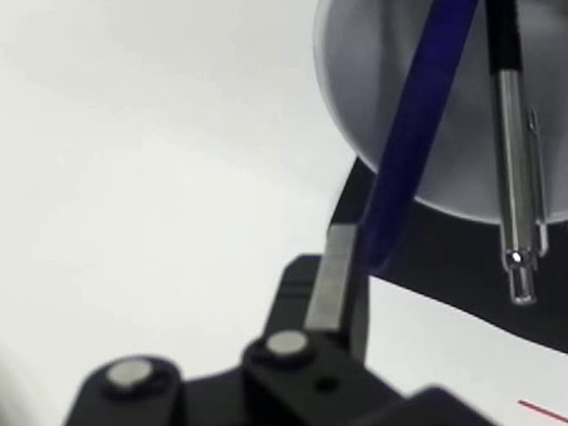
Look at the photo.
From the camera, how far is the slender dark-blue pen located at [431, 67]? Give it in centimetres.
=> 20.5 centimetres
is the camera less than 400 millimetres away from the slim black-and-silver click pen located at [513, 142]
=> yes
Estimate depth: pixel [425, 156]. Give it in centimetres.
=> 20.5 centimetres
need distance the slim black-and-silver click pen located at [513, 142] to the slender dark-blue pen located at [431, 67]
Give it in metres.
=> 0.027 metres
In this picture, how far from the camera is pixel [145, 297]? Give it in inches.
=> 17.1 inches
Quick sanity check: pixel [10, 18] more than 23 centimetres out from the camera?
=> yes
